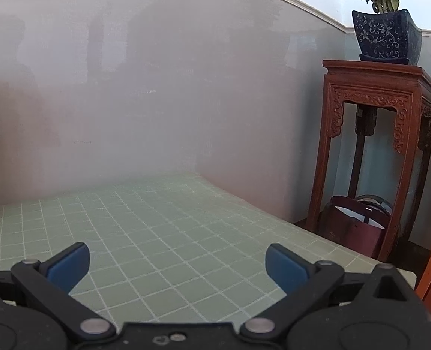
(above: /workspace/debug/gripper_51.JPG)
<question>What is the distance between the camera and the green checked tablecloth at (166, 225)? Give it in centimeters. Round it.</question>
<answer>41 cm</answer>
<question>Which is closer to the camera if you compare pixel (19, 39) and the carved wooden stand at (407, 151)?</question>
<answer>pixel (19, 39)</answer>
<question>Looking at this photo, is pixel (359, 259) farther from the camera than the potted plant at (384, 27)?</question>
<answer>no</answer>
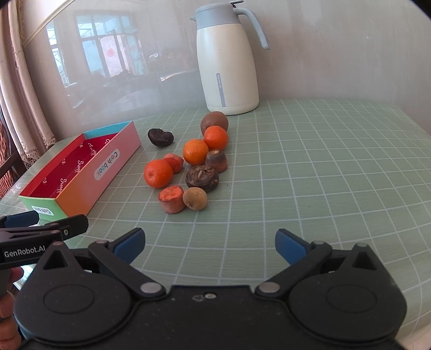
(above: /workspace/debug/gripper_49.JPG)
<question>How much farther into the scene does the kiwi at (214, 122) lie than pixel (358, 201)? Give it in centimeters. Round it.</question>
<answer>14 cm</answer>
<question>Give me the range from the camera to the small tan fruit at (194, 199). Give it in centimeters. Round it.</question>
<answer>21 cm</answer>
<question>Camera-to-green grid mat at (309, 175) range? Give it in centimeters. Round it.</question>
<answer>23 cm</answer>
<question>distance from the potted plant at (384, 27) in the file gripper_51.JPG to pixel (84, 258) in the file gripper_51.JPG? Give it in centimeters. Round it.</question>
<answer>84 cm</answer>
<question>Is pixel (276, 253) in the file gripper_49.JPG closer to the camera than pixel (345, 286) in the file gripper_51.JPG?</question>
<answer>no</answer>
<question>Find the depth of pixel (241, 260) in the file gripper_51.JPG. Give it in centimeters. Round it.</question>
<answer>33 cm</answer>
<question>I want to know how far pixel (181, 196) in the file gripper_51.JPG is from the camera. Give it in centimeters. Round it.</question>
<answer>52 cm</answer>
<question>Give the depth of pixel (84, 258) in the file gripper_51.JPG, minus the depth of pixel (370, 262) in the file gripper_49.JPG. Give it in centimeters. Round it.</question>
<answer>5 cm</answer>
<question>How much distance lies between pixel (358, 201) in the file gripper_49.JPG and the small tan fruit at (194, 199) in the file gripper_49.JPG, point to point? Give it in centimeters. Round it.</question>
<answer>18 cm</answer>
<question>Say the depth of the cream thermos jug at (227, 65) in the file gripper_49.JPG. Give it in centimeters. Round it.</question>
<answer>36 cm</answer>
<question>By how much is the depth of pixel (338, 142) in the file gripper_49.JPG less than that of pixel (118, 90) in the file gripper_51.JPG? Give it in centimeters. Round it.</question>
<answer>25 cm</answer>
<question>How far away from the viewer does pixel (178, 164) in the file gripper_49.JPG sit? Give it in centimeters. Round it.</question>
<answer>28 cm</answer>
